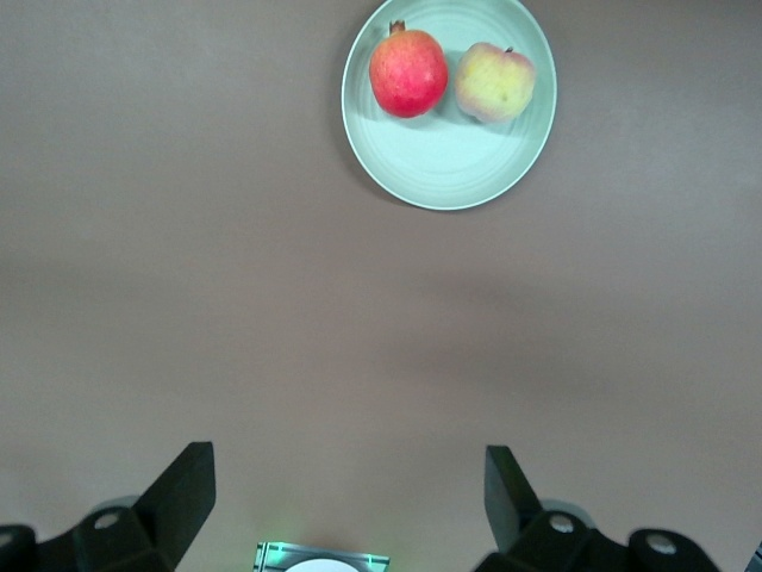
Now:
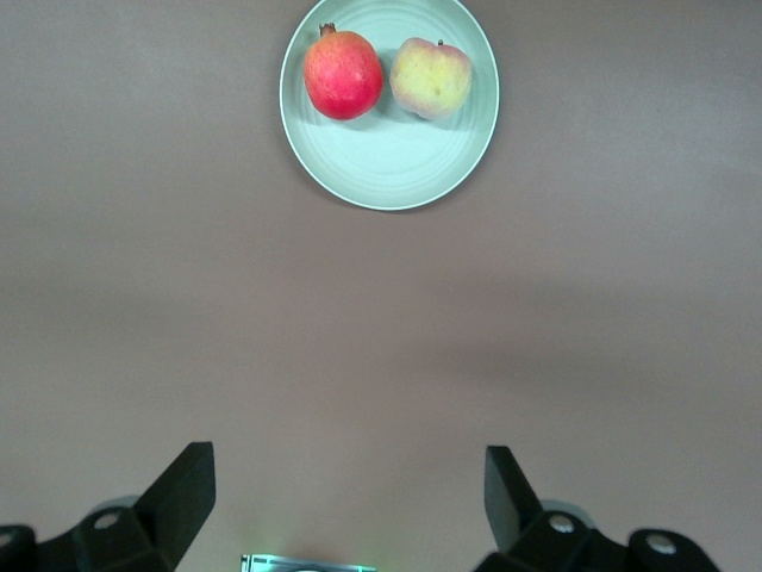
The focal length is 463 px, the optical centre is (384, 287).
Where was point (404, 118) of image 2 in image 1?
[459, 120]
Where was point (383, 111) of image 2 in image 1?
[440, 111]
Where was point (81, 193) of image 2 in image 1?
[123, 172]
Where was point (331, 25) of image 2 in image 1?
[402, 23]
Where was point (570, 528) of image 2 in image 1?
on the gripper
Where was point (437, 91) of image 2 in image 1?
[504, 97]
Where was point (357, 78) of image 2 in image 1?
[428, 77]
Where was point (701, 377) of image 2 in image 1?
[711, 383]
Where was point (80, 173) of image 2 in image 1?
[124, 151]
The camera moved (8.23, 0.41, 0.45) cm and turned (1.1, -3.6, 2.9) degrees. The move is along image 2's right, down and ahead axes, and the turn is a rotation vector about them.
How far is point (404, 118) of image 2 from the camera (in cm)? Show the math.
In image 1: (459, 120)
Lens distortion: small
Corrected for the turn = (459, 120) rotated by (-1.1, 3.6, -2.9) degrees = (480, 124)
Disparity in x = 480 - 404 = 76 px
Pixels from centre = 480 - 384 = 96 px
Depth = (focal length · move right - pixels from centre · move ahead) / disparity = (463 · 8.23 - 96 · 0.45) / 76 = (3810.49 - 43.2) / 76 = 3767.29 / 76 = 49.6 cm
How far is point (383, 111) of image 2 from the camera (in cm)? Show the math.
In image 1: (440, 111)
Lens distortion: small
Corrected for the turn = (440, 111) rotated by (-1.1, 3.6, -2.9) degrees = (460, 116)
Disparity in x = 460 - 383 = 77 px
Pixels from centre = 460 - 384 = 76 px
Depth = (focal length · move right - pixels from centre · move ahead) / disparity = (463 · 8.23 - 76 · 0.45) / 77 = (3810.49 - 34.2) / 77 = 3776.29 / 77 = 49.0 cm
